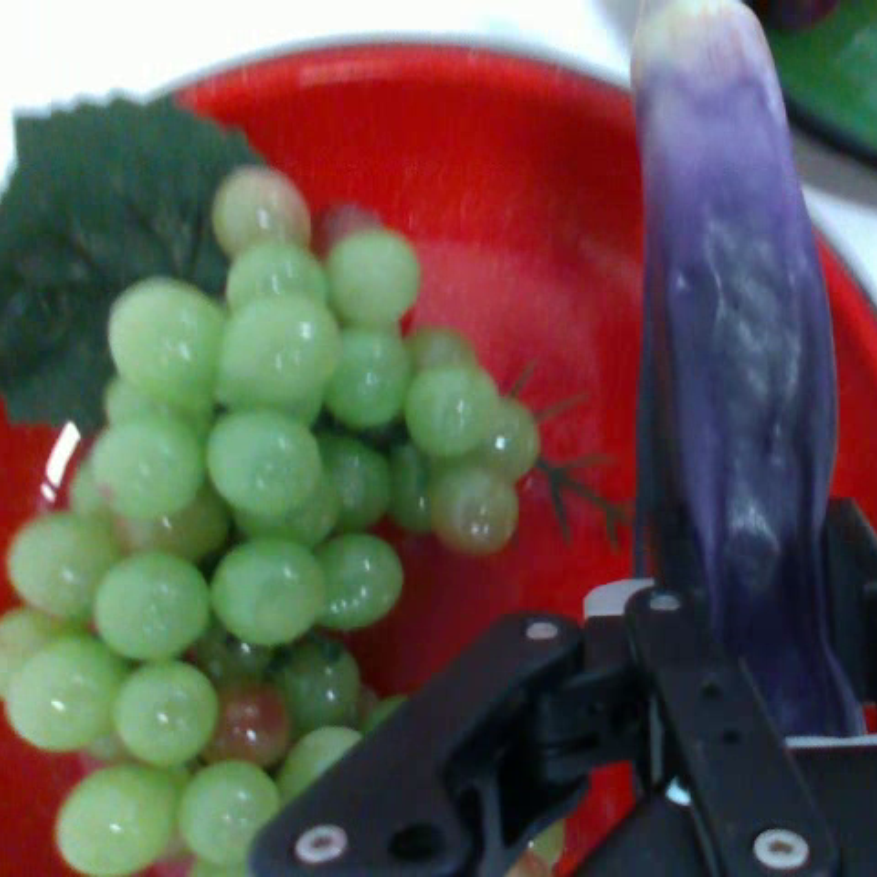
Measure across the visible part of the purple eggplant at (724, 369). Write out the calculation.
Actual size ≈ 3.5 cm
Opposite edges: (641, 376), (834, 361)
Apparent size = sqrt((834 - 641)^2 + (376 - 361)^2) = 194 px
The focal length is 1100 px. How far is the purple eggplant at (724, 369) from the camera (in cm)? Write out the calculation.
Distance = focal length * actual size / apparent size = 1100 * 3.5 / 194 = 19.8 cm
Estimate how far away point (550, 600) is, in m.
0.27
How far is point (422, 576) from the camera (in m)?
0.27
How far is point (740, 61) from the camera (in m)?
0.19
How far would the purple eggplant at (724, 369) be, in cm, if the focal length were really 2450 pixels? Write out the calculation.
Distance = focal length * actual size / apparent size = 2450 * 3.5 / 194 = 44.2 cm
